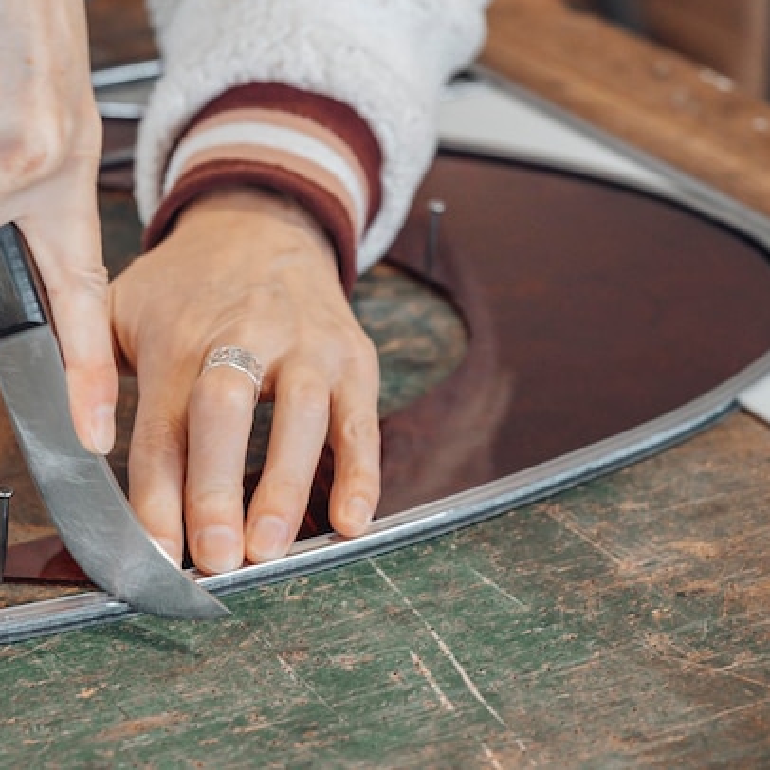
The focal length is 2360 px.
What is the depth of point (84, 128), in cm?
72.3
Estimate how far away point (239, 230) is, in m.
0.956
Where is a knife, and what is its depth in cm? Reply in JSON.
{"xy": [55, 439], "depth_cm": 78.4}
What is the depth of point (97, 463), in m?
0.791
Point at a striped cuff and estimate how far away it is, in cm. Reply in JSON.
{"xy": [279, 162], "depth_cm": 97.3}
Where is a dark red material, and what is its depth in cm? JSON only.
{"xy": [562, 325], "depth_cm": 96.4}
